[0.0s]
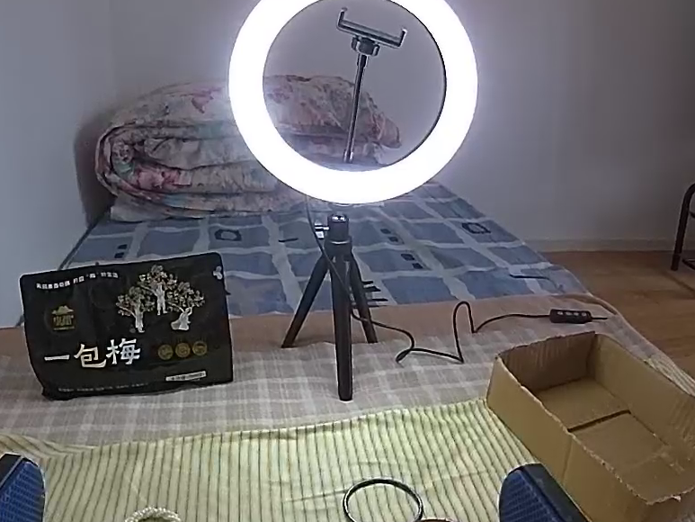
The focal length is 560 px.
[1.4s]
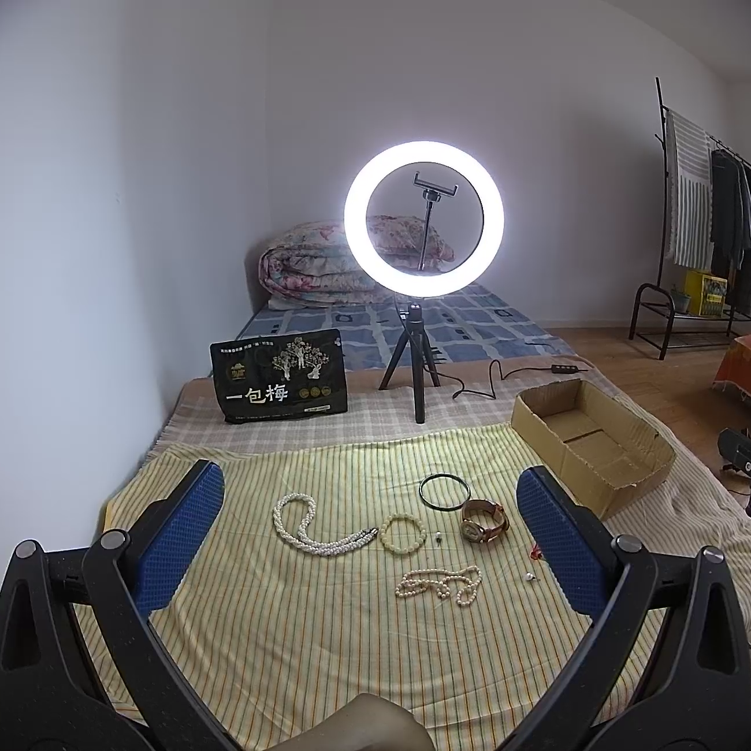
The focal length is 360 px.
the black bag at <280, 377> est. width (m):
0.15
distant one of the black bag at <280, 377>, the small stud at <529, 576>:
black bag
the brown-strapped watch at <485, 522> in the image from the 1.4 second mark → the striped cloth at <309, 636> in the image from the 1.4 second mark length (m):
0.25
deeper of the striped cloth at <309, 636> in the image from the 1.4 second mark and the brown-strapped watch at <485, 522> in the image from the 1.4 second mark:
brown-strapped watch
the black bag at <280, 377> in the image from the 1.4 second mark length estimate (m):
0.24
